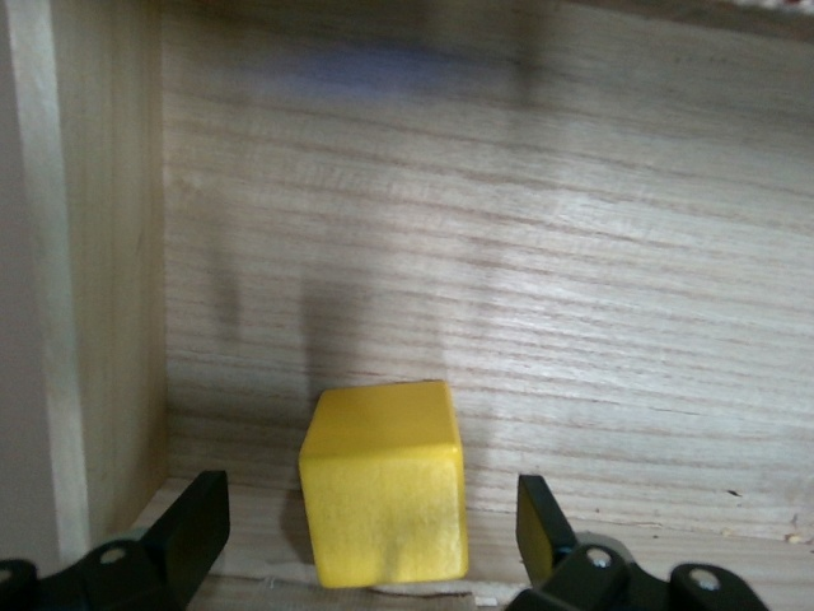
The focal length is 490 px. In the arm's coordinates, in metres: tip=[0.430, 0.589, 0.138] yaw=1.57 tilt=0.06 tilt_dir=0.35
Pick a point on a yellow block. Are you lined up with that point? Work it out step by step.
Yellow block: at (383, 452)
Going straight down, the gripper lands at: (377, 486)
Gap right in the picture ≈ 0.002 m
Gap up in the picture ≈ 0.020 m
Picture right, in the arm's axes = (cos(yaw), sin(yaw)) = (cos(1.57), sin(1.57)) = (0.001, 1.000)
Picture up, in the arm's axes = (-sin(yaw), cos(yaw)) = (-1.000, 0.001)
Move = gap right * picture right + gap up * picture up = 0.002 * (0.001, 1.000) + 0.020 * (-1.000, 0.001) = (-0.020, 0.002) m
Goal = tip + move = (0.430, 0.589) + (-0.020, 0.002) = (0.410, 0.591) m
Distance to move = sqrt((-0.020)^2 + 0.002^2) = 0.02010 m
Lined up (within 0.02 m)? 0.02010 >= 0.02, so no
